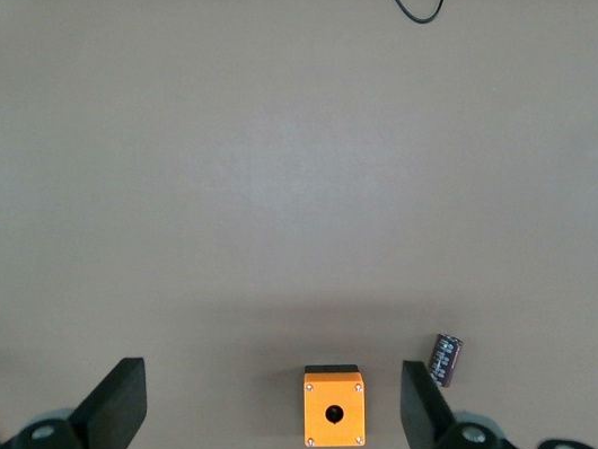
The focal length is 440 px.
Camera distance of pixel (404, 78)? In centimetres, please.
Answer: 58.2 cm
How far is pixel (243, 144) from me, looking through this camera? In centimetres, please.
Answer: 58.9 cm
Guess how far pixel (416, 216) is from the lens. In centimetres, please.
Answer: 58.4 cm
